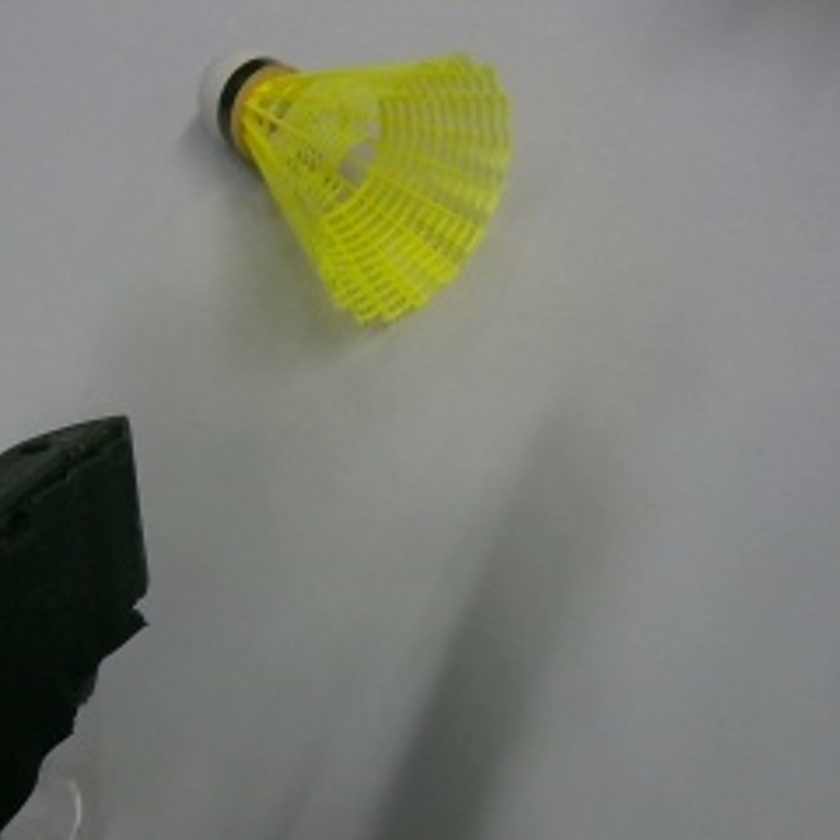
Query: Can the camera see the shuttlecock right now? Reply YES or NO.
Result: YES
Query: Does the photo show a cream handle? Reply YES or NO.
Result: NO
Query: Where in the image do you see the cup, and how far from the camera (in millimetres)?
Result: No cup in view
